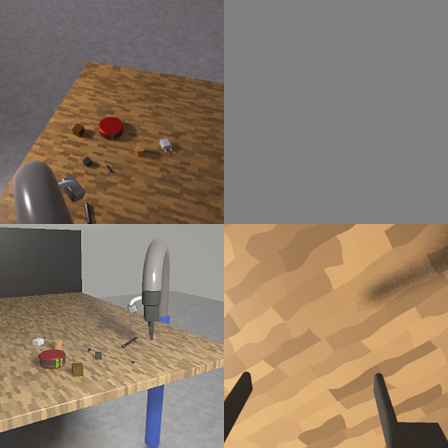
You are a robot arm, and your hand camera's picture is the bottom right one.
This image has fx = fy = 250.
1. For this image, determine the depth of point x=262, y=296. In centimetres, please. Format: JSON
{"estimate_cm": 14.2}
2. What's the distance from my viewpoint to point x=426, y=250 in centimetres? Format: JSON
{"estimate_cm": 13.2}
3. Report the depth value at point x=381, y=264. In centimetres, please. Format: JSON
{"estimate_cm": 13.5}
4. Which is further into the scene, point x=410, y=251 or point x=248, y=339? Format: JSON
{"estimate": "point x=248, y=339"}
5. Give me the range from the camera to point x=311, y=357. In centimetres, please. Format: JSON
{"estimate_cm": 15.8}
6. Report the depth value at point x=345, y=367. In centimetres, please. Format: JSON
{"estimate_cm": 16.1}
